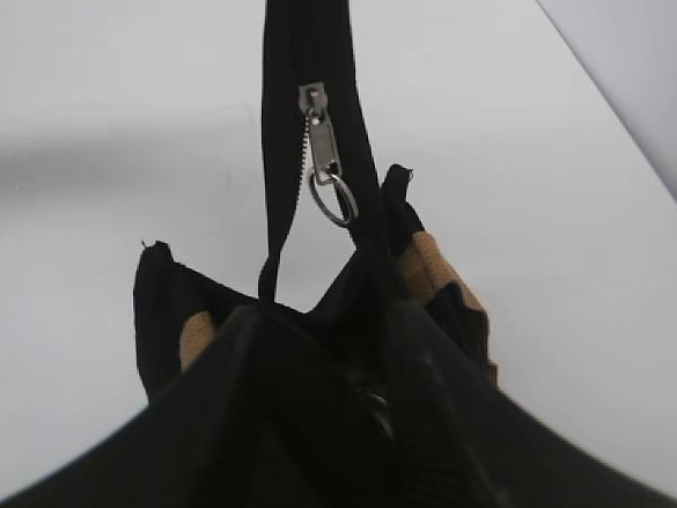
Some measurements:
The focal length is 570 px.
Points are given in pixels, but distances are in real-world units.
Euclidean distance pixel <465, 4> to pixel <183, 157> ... 32.9 cm
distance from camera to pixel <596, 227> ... 43.4 cm
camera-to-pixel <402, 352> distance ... 10.5 cm
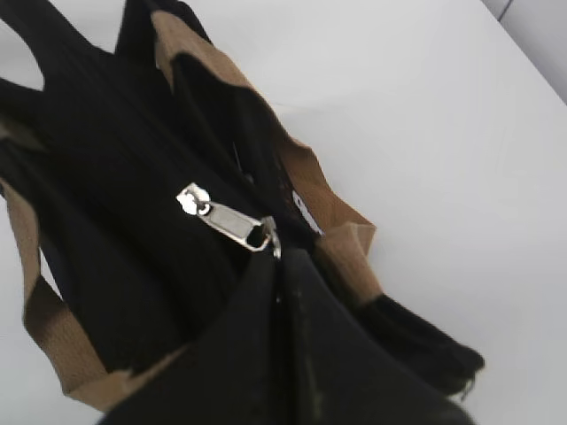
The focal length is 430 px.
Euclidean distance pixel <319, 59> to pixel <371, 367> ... 34.7 cm
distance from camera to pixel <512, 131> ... 33.9 cm
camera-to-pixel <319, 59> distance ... 38.3 cm
